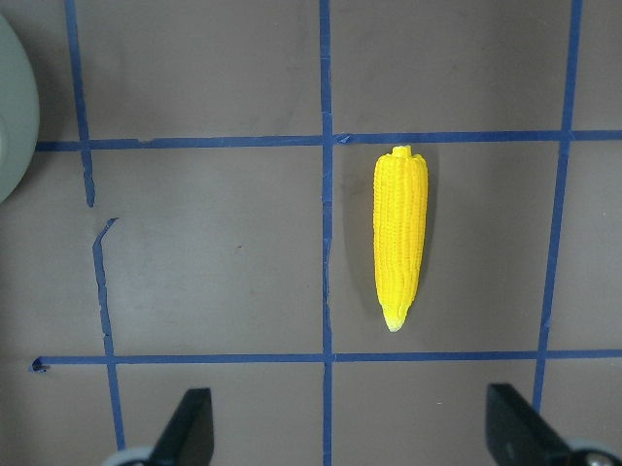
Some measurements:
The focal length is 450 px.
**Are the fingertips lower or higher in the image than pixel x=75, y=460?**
Higher

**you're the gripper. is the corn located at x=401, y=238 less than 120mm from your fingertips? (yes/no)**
No

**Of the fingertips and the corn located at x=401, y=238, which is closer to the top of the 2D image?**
The corn located at x=401, y=238

